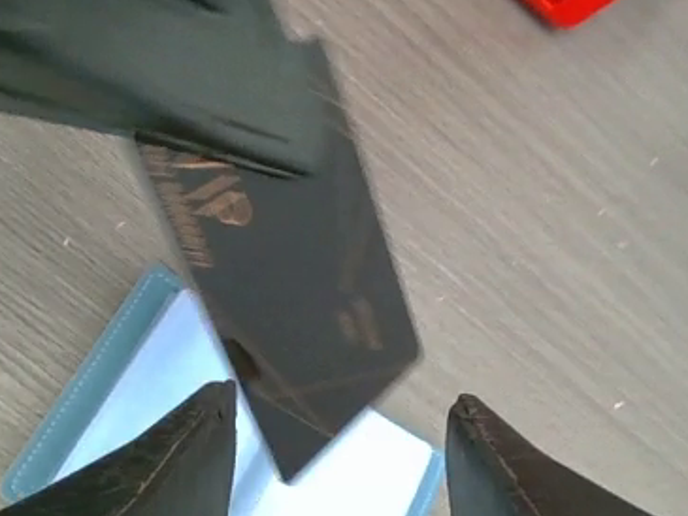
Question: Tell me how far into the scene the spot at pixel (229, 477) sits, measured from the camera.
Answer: The estimated depth of the spot at pixel (229, 477) from the camera is 138 millimetres.

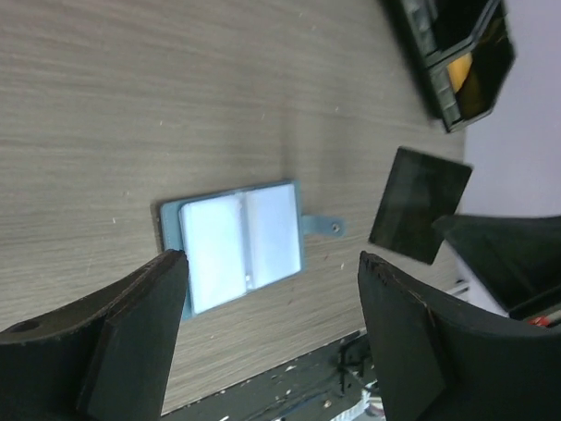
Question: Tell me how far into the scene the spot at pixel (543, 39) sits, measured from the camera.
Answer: The estimated depth of the spot at pixel (543, 39) from the camera is 616 millimetres.

